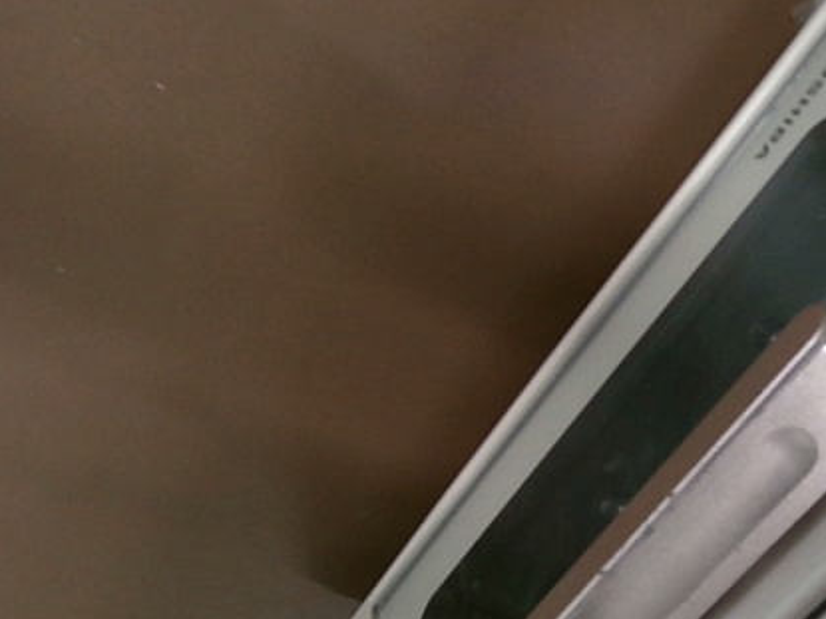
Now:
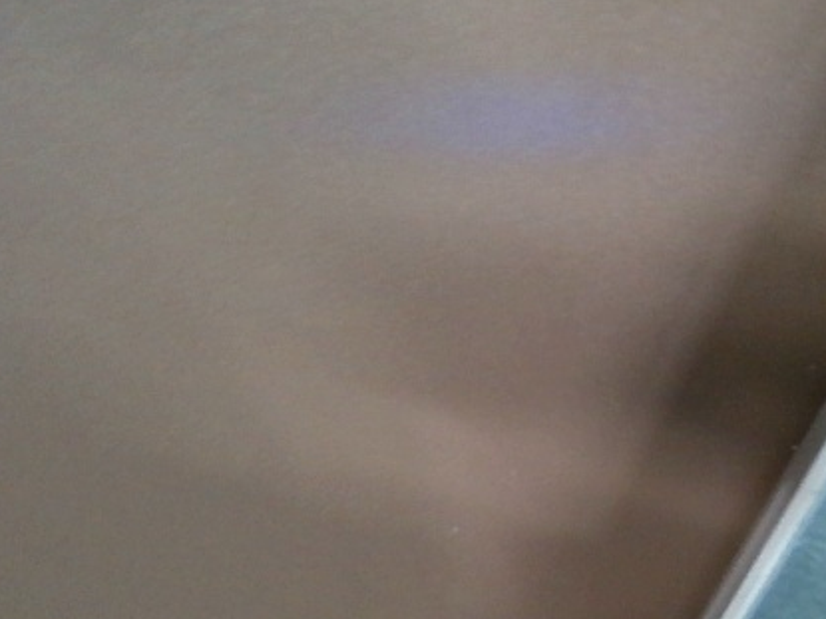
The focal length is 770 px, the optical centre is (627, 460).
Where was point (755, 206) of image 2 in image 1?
out of view
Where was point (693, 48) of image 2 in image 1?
out of view
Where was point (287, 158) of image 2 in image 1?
out of view
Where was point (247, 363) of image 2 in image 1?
out of view
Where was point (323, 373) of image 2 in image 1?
out of view
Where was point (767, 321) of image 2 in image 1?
out of view
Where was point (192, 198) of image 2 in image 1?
out of view
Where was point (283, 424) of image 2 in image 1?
out of view
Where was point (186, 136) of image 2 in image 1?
out of view
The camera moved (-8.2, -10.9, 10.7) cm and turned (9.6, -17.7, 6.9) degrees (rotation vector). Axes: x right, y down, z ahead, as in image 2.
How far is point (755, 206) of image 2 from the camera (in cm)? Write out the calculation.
Match in image 1: out of view, so can't triangulate
Depth by eye ≈ 13.5 cm
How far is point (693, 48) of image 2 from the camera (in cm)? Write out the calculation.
Match in image 1: out of view, so can't triangulate
Depth by eye ≈ 12.4 cm
